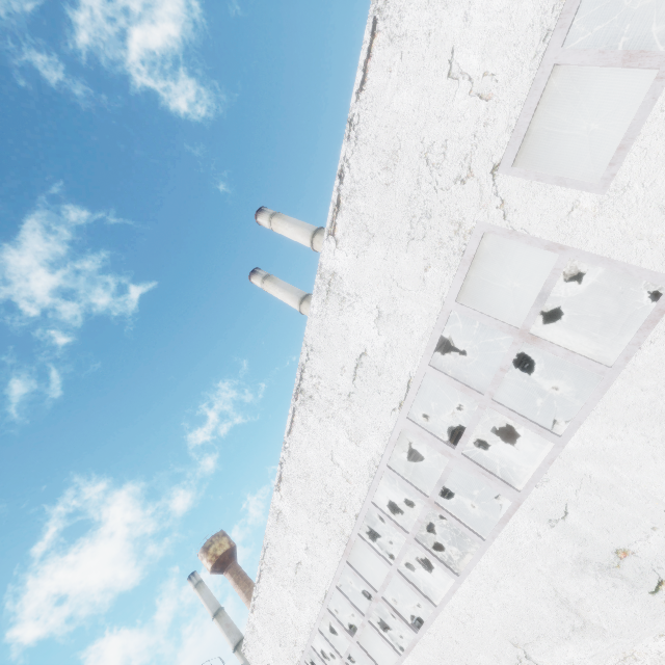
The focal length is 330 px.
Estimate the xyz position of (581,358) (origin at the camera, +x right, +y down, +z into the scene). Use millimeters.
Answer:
(3462, 369, 4625)

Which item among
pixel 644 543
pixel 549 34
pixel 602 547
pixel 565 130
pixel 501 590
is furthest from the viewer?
pixel 565 130

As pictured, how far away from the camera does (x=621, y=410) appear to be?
445cm

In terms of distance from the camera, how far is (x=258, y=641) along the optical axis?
47.3ft

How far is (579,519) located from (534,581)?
65.5 inches

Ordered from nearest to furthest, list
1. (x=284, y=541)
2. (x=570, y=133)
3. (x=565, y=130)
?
(x=284, y=541) → (x=565, y=130) → (x=570, y=133)

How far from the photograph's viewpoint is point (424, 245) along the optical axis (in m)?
5.59

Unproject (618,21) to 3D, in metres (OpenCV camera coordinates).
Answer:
(7.53, -8.18, 8.74)

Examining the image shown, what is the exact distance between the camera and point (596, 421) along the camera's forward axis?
183 inches

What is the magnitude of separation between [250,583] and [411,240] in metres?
92.1

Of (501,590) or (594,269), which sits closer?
(501,590)

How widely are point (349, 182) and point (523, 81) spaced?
2.89m

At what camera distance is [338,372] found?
24.7 ft

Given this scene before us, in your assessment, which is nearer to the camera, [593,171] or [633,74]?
[593,171]

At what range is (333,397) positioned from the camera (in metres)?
7.84

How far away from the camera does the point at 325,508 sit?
357 inches

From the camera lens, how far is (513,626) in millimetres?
6297

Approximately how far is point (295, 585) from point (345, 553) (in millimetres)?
3610

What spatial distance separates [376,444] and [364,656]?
738 cm

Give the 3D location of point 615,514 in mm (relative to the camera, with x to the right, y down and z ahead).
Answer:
(4085, 2631, 4797)

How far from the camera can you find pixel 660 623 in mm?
4781

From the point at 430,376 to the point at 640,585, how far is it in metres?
11.5

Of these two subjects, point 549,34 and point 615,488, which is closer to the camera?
point 549,34
